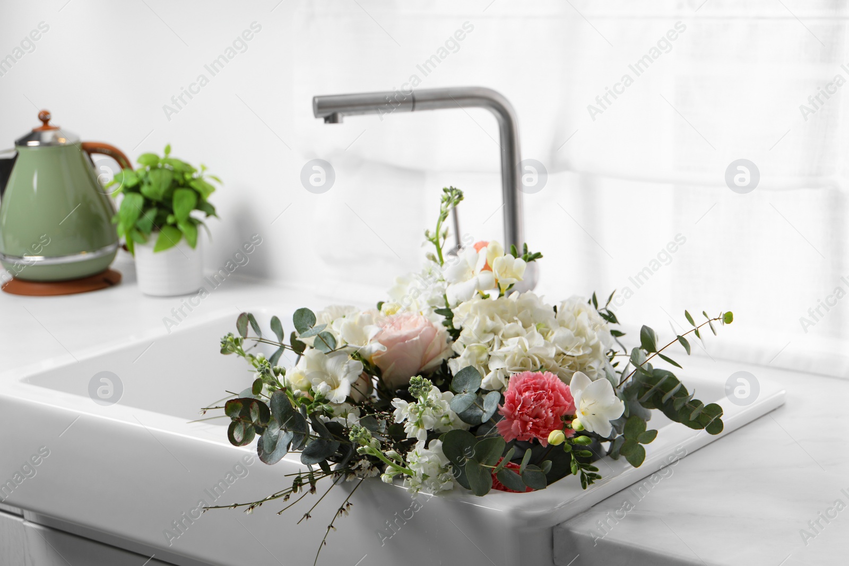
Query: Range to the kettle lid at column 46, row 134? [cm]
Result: Approx. 205.7 centimetres.
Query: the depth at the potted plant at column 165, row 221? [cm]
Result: Approx. 202.8 centimetres.
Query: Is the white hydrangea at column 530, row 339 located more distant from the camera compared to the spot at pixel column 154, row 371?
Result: No.
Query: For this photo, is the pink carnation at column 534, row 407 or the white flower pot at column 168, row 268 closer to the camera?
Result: The pink carnation.
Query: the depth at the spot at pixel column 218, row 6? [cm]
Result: Approx. 207.4 centimetres.
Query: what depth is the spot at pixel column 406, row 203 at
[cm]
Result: Approx. 194.0 centimetres.
